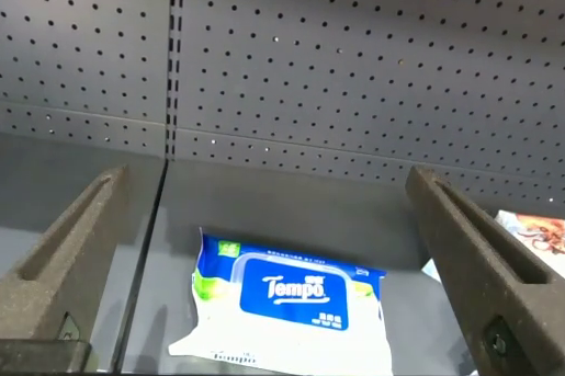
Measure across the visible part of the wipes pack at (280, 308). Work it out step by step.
True size ≈ 17.6 cm
Edges: (193, 295), (382, 325)
Size in pixels = √((382 − 193)² + (325 − 295)²) = 191 px
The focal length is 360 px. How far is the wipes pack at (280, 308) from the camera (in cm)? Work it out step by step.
Distance from the camera = focal length × true size / size in pixels = 360 × 17.6 / 191 = 33.2 cm
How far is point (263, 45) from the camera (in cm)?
40.5
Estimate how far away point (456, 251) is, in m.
0.09
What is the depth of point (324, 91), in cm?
44.4
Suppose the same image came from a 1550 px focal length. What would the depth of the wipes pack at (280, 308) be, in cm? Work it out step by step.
Distance from the camera = focal length × true size / size in pixels = 1550 × 17.6 / 191 = 142.8 cm
